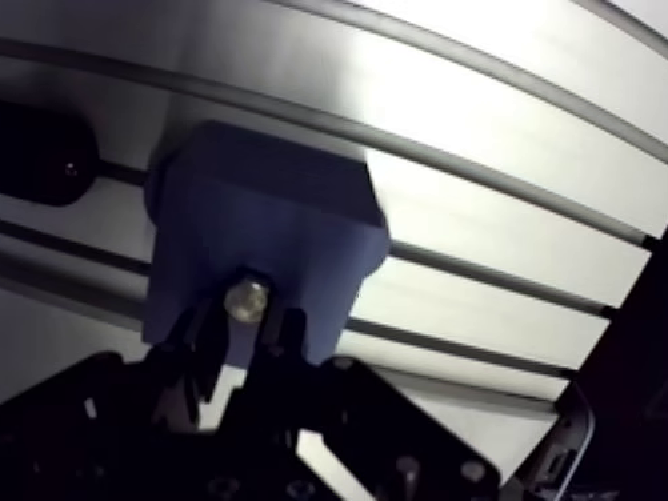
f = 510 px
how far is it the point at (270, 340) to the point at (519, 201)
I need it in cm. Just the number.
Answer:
15.7
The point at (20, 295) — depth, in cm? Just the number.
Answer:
24.9
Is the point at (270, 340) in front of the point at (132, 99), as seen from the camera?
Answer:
yep
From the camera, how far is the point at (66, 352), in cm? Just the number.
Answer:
26.8
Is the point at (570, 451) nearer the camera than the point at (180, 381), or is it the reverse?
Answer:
point at (180, 381)
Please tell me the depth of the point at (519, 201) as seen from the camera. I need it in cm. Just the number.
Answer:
24.3
